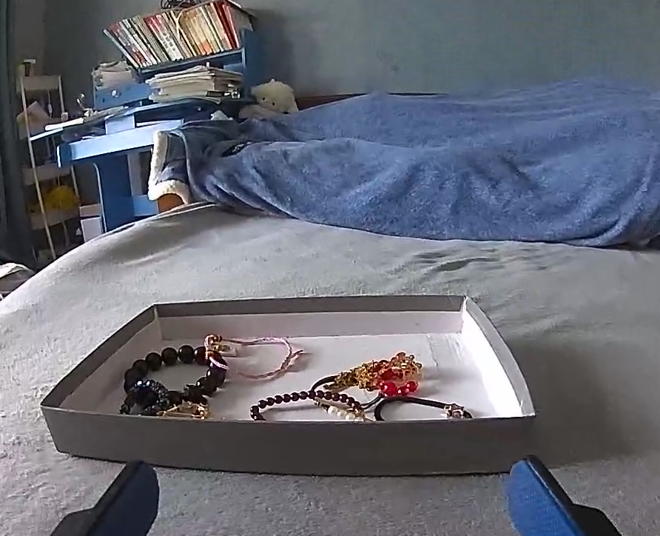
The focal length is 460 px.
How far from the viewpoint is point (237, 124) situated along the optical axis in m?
1.298

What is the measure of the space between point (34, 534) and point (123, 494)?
16.1 centimetres

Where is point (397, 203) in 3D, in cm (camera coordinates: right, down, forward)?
(13.9, -13.6, 93.6)

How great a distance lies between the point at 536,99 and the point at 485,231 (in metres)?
0.486

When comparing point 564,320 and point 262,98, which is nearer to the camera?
point 564,320

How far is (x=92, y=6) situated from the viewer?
70.65 inches

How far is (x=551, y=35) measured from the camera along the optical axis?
1438mm

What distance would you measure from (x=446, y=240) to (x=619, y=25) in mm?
1372

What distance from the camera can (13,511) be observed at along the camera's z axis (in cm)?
18.3

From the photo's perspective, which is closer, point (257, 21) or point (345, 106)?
point (345, 106)

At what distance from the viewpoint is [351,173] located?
100.0 centimetres

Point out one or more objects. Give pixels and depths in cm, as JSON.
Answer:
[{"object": "shallow grey tray", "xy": [291, 449], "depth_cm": 21.7}]

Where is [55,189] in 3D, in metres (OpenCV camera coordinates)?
(-1.343, -0.440, 1.948)

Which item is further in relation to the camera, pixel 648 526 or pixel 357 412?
pixel 357 412

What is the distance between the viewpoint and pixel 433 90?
1.620 meters

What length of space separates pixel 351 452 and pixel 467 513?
6.7cm

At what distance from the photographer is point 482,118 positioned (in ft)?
3.432

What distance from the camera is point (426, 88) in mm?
1624
